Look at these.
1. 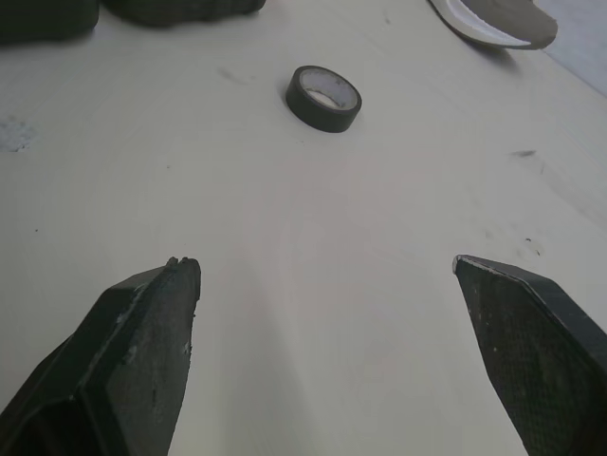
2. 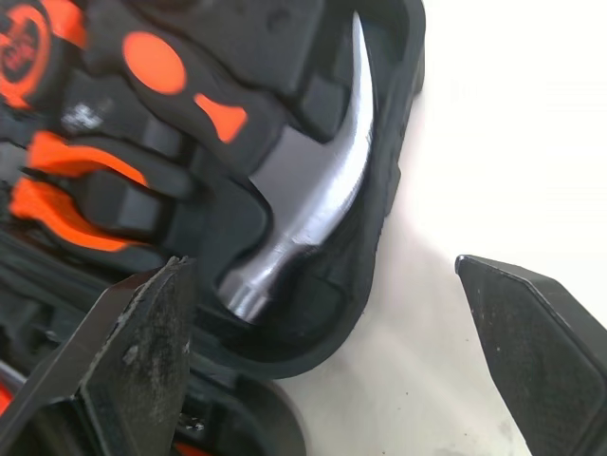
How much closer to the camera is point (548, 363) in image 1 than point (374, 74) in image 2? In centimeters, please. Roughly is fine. 6 cm
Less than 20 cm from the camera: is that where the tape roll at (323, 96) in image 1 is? No
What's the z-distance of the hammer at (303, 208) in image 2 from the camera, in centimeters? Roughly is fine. 13 cm
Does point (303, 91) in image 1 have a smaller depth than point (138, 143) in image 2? No
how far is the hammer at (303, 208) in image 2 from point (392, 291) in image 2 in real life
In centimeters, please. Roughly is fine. 4 cm
